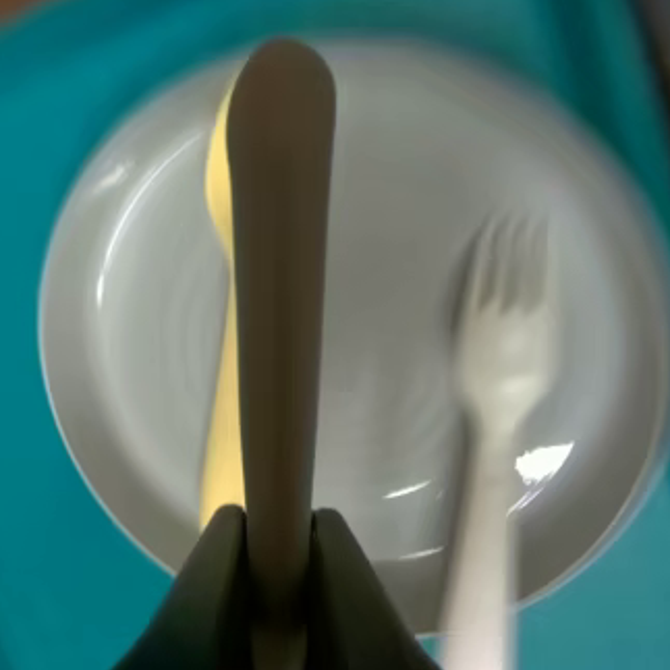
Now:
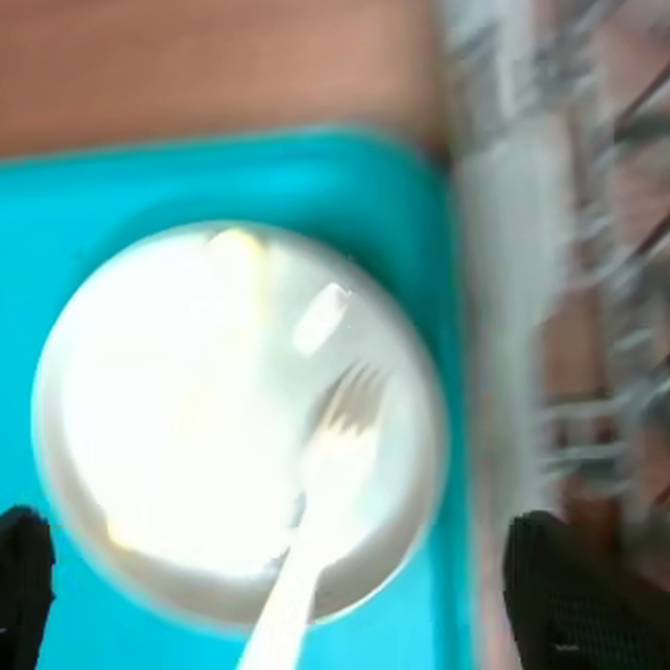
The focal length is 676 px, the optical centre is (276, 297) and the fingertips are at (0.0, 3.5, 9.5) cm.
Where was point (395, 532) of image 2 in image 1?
[615, 438]
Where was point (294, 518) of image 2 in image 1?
[459, 454]
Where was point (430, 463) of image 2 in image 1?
[653, 321]
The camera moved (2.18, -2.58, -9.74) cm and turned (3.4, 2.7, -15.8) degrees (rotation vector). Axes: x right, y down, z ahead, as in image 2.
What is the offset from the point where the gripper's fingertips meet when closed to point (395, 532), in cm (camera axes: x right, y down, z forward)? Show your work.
Match in image 1: (615, 438)
Lens distortion: small
Without the rotation = (615, 438) rotated by (-3.4, -2.7, 15.8) degrees = (526, 560)
Parallax in x = 526 - 395 = 131 px
Pixels from centre = 526 - 276 = 250 px
Depth = (focal length · move right - pixels from centre · move ahead) / parallax = (676 · 2.18 - 250 · (-9.74)) / 131 = (1473.68 - (-2435)) / 131 = 3908.68 / 131 = 29.8 cm
Right of the camera = (x - centre x) · depth / focal length = (395 - 276) · 29.8 / 676 = 5.2 cm
Down from the camera = (y - centre y) · depth / focal length = (532 - 297) · 29.8 / 676 = 10.4 cm
Offset = (right, down, depth) - fingertips = (5.2, 10.4, 29.8) - (0.0, 3.5, 9.5) = (5.2, 6.9, 20.3) cm
Between the fingers? no
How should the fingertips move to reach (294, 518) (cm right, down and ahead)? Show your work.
Match in image 1: (459, 454)
Lens distortion: small
Without the rotation = (459, 454) rotated by (-3.4, -2.7, 15.8) degrees = (373, 535)
Parallax in x = 373 - 294 = 79 px
Pixels from centre = 373 - 276 = 97 px
Depth = (focal length · move right - pixels from centre · move ahead) / parallax = (676 · 2.18 - 97 · (-9.74)) / 79 = (1473.68 - (-944.78)) / 79 = 2418.46 / 79 = 30.6 cm
Right of the camera = (x - centre x) · depth / focal length = (294 - 276) · 30.6 / 676 = 0.8 cm
Down from the camera = (y - centre y) · depth / focal length = (518 - 297) · 30.6 / 676 = 10.0 cm
Offset = (right, down, depth) - fingertips = (0.8, 10.0, 30.6) - (0.0, 3.5, 9.5) = (0.8, 6.5, 21.1) cm
Between the fingers? no
